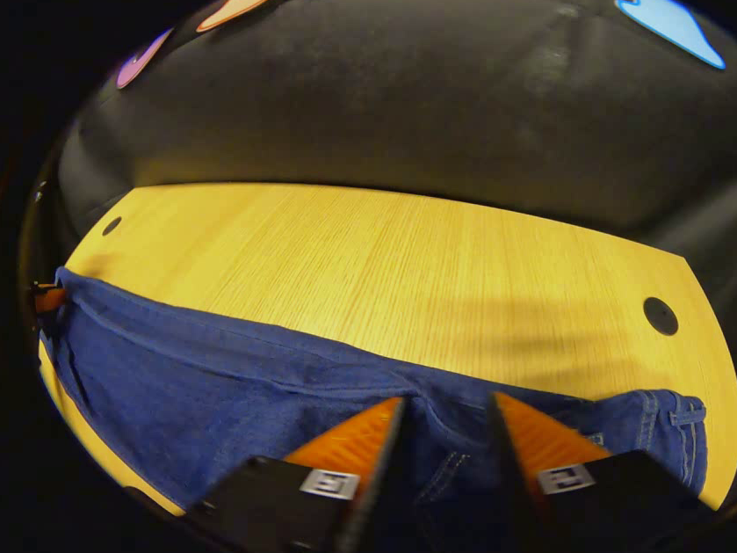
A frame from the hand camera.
**What's the z-distance of the surface at x=650, y=378 from the camera? Tell me briefly.**
About 0.138 m from the camera.

**Compute the norm of the vector from the yellow wooden table at x=374, y=259 to the surface at x=457, y=398. Tell me briefly.**
Estimated: 0.157 m.

**What's the camera's distance to the yellow wooden table at x=374, y=259? Tell me briefly.**
Looks like 0.263 m.

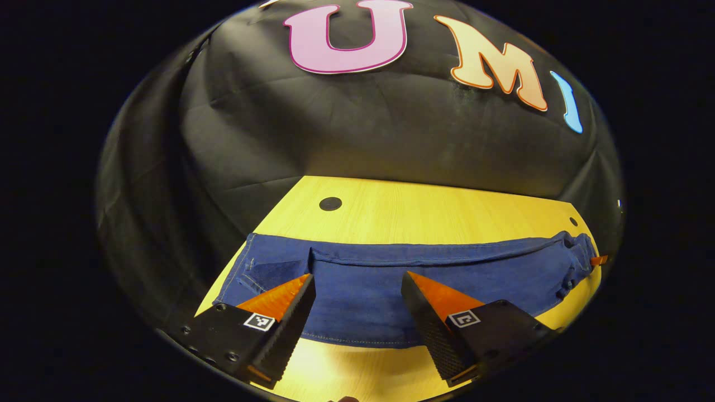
**What's the z-distance of the surface at x=468, y=307 from the camera? Tell me briefly.**
About 0.075 m from the camera.

**Compute the norm of the vector from the surface at x=468, y=307 to the surface at x=257, y=299. Tell me briefly.**
Estimated: 0.137 m.

**What's the camera's distance to the surface at x=453, y=293? Tell me briefly.**
Looks like 0.097 m.

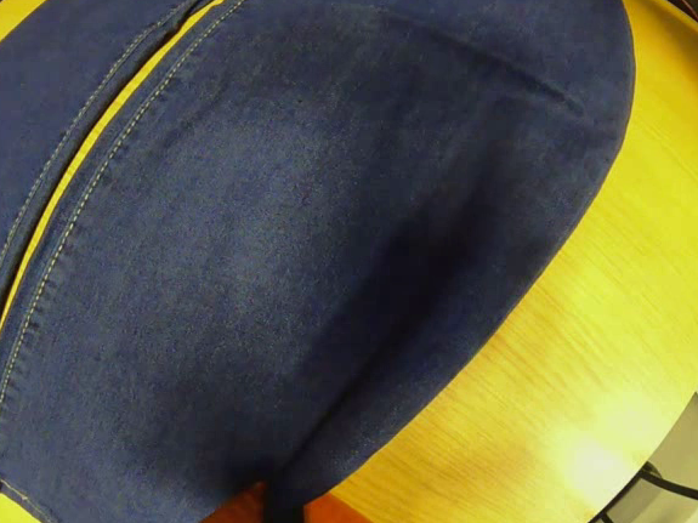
**What's the z-distance of the table at x=608, y=350 from the camera? Tell me briefly.**
About 0.131 m from the camera.

**Compute the norm of the vector from the surface at x=459, y=221 to the table at x=608, y=350. Tell me briefly.**
Estimated: 0.086 m.

**What's the camera's distance to the surface at x=459, y=221? Tell me briefly.**
Looks like 0.135 m.

